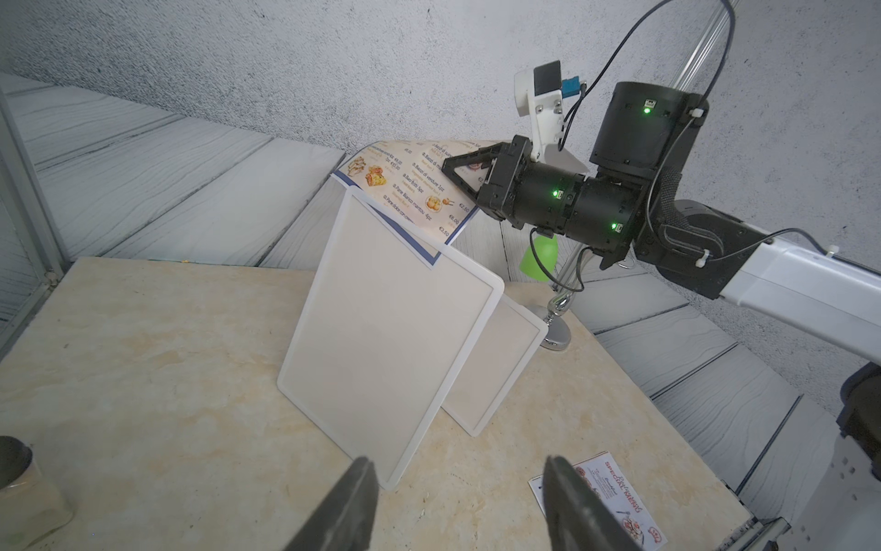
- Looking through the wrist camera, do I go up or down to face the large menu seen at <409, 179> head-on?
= up
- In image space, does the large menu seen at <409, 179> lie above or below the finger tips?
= above
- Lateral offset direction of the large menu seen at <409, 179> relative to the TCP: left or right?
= left
